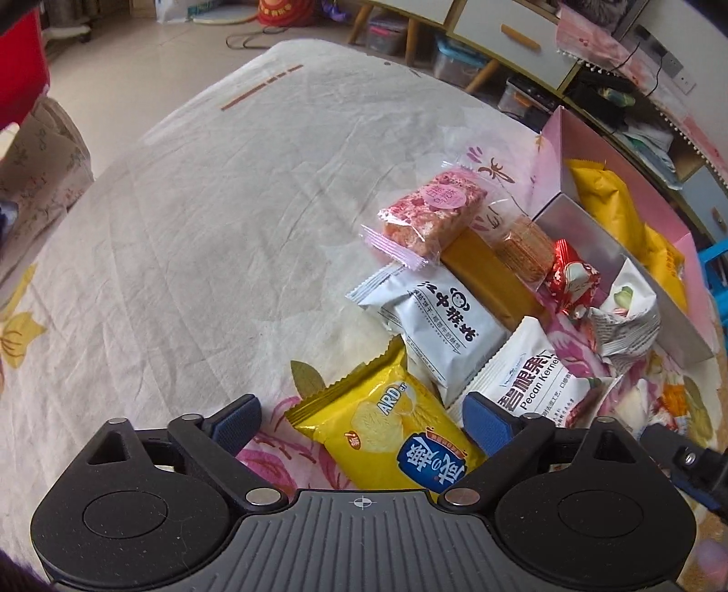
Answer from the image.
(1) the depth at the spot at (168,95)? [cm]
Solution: 67.8
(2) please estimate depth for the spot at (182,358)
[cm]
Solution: 15.3
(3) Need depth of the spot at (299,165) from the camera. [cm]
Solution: 21.7
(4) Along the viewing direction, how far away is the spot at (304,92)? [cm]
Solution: 25.3
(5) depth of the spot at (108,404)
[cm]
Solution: 13.1
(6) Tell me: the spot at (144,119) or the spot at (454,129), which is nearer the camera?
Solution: spot at (454,129)
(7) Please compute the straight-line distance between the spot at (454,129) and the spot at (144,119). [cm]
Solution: 81.5
